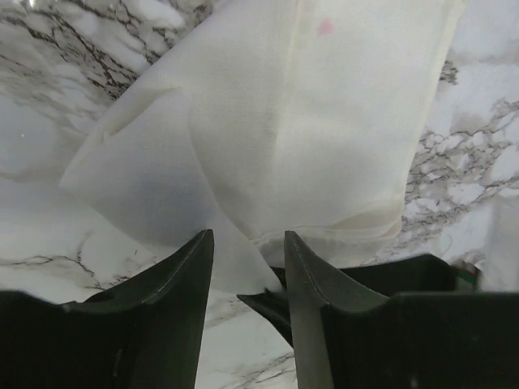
For the fingers to line up with the rolled-up cream cloth napkin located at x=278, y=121, the hand should shift 1.6 cm right.
Only counting the approach direction, the rolled-up cream cloth napkin is forward of the fingertip plane by 6.8 cm.
